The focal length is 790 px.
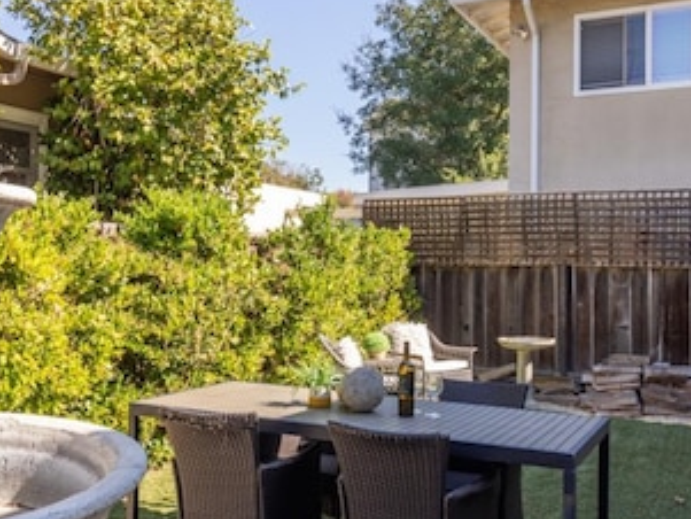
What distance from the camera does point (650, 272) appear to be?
9.26 meters

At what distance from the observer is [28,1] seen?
30.4 feet

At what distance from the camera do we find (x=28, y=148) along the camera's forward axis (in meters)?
9.60

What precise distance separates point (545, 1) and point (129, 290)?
847 cm

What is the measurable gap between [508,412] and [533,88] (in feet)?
27.8

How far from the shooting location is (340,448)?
339 centimetres

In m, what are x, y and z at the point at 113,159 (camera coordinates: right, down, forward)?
(-2.67, -1.16, 9.14)

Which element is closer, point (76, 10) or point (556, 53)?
point (76, 10)

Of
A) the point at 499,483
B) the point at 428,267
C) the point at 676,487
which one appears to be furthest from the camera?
the point at 428,267

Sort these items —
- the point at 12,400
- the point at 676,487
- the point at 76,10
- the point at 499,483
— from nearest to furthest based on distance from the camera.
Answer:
the point at 499,483 < the point at 12,400 < the point at 676,487 < the point at 76,10

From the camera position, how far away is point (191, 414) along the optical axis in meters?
3.67

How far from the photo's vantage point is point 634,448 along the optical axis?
22.0ft

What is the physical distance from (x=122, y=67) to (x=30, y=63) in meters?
1.01

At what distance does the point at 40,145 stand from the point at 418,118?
46.7 feet

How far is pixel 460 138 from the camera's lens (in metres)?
21.8

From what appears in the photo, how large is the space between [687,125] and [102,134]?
7.70 metres

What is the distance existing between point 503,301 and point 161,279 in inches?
212

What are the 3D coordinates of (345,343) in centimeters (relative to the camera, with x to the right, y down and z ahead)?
(1, 71, 673)

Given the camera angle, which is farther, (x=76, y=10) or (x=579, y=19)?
(x=579, y=19)

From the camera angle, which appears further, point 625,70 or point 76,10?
point 625,70

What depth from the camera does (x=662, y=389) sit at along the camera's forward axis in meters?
8.35

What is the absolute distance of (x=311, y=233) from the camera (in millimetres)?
8195

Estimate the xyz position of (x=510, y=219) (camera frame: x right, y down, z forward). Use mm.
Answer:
(2142, -522, 10120)
